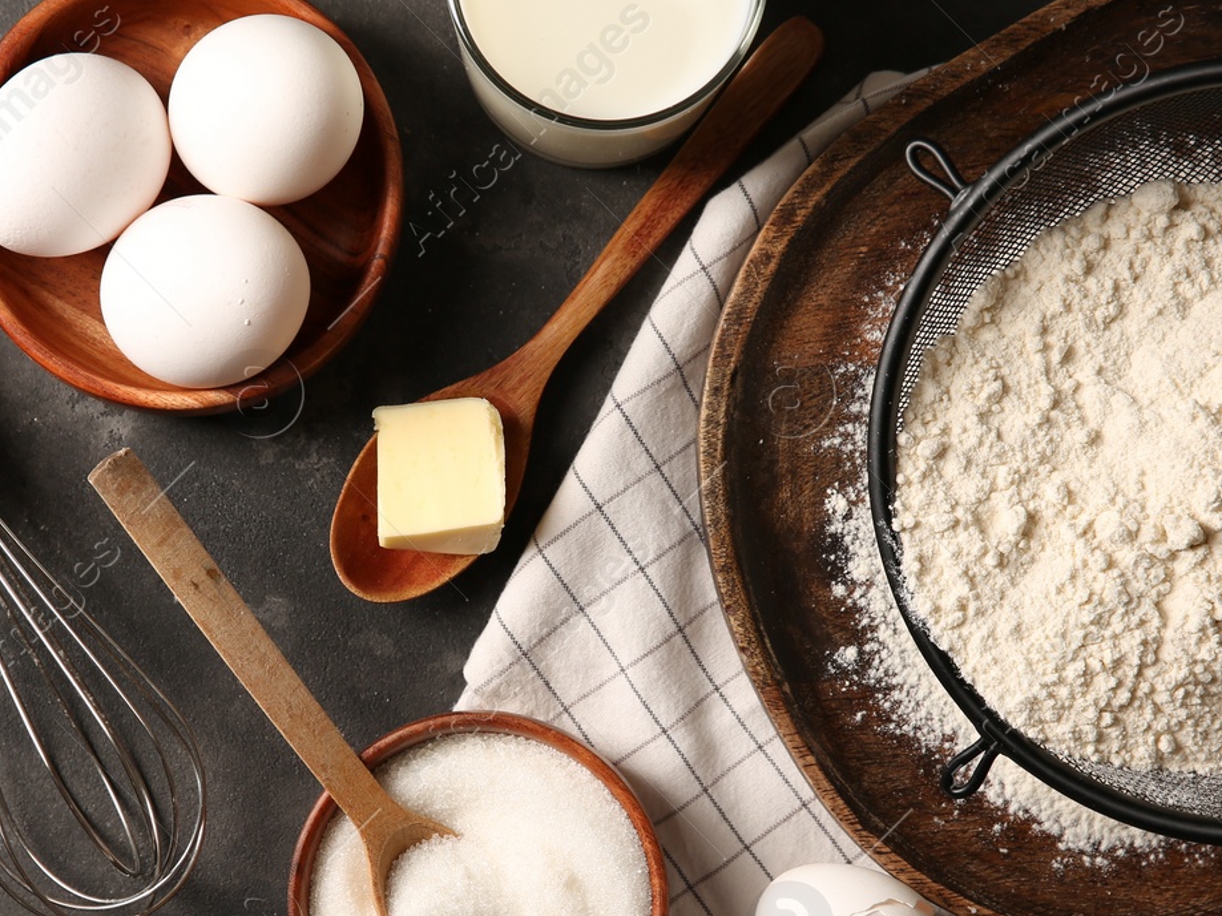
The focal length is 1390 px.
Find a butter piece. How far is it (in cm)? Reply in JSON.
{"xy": [440, 476], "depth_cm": 37.3}
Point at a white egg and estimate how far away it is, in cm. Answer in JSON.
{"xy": [205, 291], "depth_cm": 34.2}
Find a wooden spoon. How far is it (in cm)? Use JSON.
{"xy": [575, 315], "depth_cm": 39.2}
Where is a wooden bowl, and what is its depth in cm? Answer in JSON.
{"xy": [158, 45], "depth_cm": 38.2}
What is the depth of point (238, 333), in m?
0.347
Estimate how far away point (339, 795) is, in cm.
37.1
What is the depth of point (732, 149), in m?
0.388
